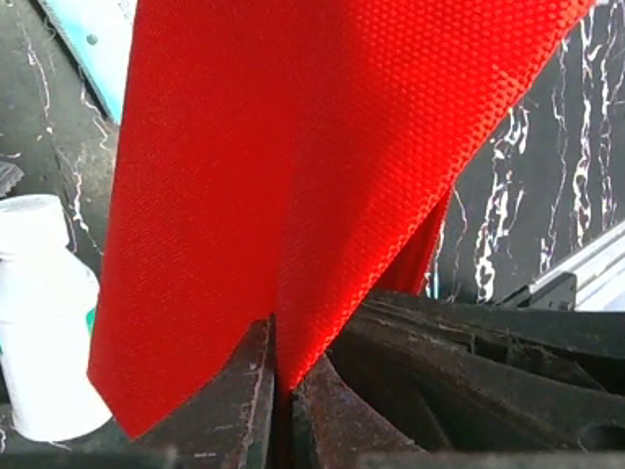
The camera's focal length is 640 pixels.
Prompt: Depth reading at the point at (4, 152) in centimetres? Round it.
Response: 26 centimetres

Prompt: Guess how far the point at (64, 363) is from the lens. Measure in centimetres. Round it.
Response: 26 centimetres

Prompt: The point at (253, 267) further away than the point at (258, 388)? Yes or no?
Response: yes

Prompt: How far is it from the point at (4, 152) over to the point at (64, 363) in centimetres? Round it.
Response: 9 centimetres

Prompt: Let me know the depth of the point at (317, 291). Measure in centimetres. Round it.
Response: 10 centimetres

Prompt: Could you estimate how far the point at (421, 48) is from the camera in centimetres? Round it.
Response: 9 centimetres

